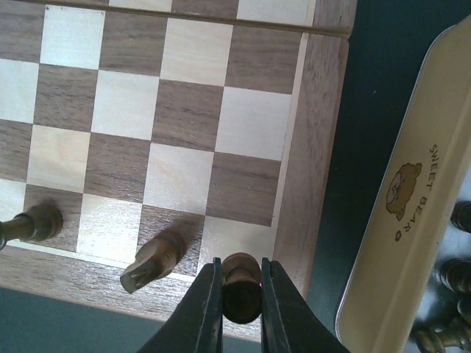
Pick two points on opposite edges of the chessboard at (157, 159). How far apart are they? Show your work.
Real size ~ 14.2 cm
Endpoints: (140, 315), (174, 17)
Apparent size = sqrt((174 - 140)**2 + (315 - 17)**2) = 300 px
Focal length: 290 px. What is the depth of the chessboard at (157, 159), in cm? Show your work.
Distance = focal length * real size / apparent size = 290 * 14.2 / 300 = 13.7 cm
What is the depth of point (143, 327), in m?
0.164
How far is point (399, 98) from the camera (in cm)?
14.8
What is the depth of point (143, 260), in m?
0.105
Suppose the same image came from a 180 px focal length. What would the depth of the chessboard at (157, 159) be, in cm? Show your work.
Distance = focal length * real size / apparent size = 180 * 14.2 / 300 = 8.5 cm
